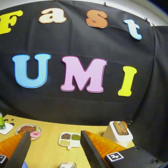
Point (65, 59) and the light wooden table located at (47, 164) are 81.3 cm apart.
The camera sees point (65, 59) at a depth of 75.4 cm.
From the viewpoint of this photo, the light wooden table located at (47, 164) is 35.6 cm away.
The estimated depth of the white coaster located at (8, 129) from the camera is 56.9 cm.
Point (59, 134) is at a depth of 67.6 cm.
